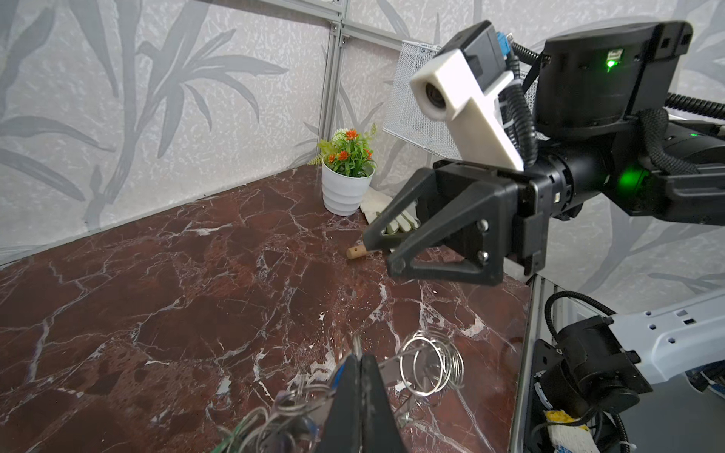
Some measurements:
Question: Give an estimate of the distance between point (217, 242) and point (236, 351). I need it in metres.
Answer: about 0.221 m

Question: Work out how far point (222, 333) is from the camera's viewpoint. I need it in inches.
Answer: about 14.7 in

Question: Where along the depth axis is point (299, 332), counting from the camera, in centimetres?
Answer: about 40.0 cm

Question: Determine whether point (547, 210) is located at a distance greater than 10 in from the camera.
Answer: no

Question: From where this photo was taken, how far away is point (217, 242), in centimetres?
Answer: about 49.9 cm

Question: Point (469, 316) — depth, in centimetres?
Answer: about 50.2 cm

